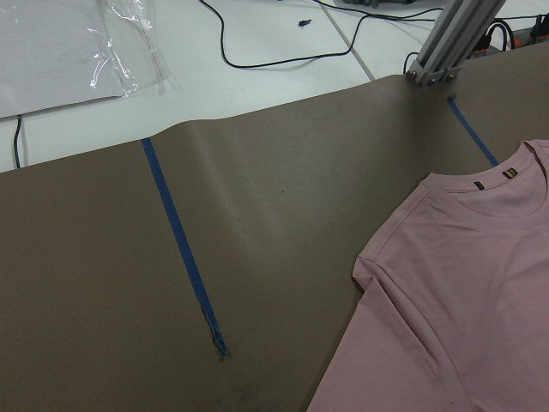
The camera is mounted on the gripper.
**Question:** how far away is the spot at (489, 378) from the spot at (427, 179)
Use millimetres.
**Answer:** About 221 mm, straight-line.

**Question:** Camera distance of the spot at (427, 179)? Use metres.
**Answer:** It's about 0.478 m away.

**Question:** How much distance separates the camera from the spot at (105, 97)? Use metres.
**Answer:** That's 0.606 m.

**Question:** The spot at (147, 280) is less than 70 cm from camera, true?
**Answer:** Yep.

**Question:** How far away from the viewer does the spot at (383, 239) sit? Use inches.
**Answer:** Somewhere near 17.0 in.

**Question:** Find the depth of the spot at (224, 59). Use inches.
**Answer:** Approximately 26.9 in.

